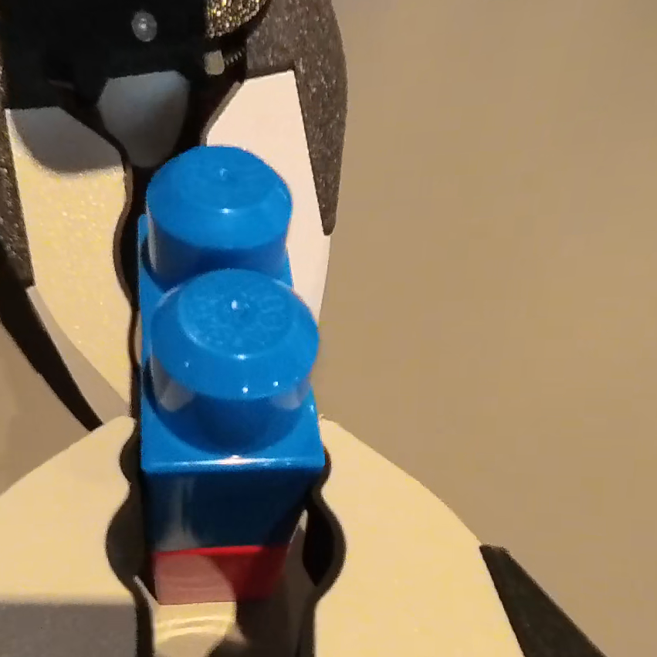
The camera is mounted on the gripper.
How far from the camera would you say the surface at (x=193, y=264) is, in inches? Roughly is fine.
The depth is 4 inches.
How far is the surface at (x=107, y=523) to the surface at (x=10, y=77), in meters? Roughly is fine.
My estimate is 0.12 meters.
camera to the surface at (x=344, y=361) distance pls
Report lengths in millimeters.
221 millimeters.
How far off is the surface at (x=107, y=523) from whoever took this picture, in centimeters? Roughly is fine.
Maybe 9 centimeters.
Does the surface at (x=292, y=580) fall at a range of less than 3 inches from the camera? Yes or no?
no
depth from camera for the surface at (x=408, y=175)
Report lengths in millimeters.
Somewhere near 296 millimeters.
